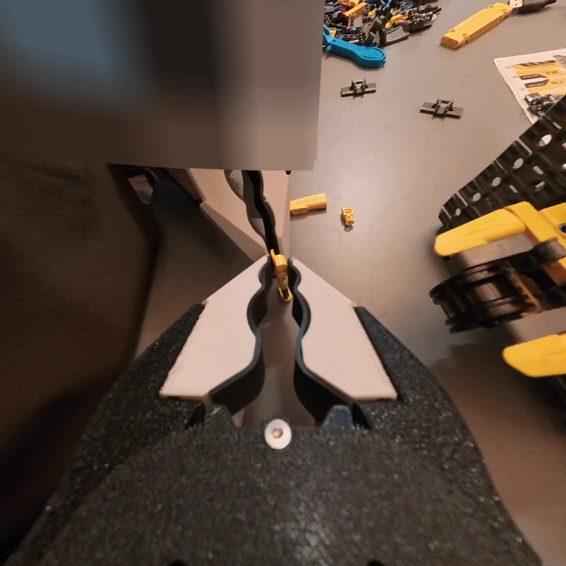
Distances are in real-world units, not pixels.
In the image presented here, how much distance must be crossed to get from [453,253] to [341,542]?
0.352 feet

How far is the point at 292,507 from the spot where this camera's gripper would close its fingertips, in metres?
0.123

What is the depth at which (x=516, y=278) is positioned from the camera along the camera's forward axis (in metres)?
0.106

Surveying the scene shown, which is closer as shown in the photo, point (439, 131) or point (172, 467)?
point (172, 467)

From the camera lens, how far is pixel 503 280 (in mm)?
94

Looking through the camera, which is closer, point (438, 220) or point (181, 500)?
point (181, 500)

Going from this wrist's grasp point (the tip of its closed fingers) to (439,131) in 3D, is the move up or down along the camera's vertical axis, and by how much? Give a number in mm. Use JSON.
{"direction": "up", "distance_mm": 131}

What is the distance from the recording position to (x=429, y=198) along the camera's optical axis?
200 millimetres

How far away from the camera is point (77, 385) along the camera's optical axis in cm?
15.4

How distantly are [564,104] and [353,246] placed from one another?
0.122 metres

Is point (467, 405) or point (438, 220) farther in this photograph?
point (438, 220)

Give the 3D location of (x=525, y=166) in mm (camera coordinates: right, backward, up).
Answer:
(126, -123, 60)

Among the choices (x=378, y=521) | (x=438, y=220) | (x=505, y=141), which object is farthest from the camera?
(x=505, y=141)

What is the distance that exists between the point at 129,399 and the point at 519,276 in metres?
0.156

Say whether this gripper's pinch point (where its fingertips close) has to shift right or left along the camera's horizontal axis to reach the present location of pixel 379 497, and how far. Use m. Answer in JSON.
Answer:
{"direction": "right", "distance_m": 0.018}

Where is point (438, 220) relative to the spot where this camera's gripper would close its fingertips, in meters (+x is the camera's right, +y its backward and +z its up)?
(0.125, -0.038, 0.035)

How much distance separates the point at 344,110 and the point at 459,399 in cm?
28.7

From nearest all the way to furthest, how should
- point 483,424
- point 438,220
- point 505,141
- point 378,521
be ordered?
1. point 378,521
2. point 483,424
3. point 438,220
4. point 505,141

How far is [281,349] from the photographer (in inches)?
6.63

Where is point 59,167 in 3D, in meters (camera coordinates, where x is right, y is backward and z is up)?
(-0.167, -0.178, 0.087)

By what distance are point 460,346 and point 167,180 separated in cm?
28.4

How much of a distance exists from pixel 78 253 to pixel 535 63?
46.5 centimetres

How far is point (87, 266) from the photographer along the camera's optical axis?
0.579ft

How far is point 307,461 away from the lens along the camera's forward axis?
0.048 m

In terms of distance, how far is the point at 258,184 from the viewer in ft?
0.492

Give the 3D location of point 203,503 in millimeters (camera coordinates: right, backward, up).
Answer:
(-14, -42, -39)

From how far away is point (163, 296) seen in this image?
20.0 centimetres
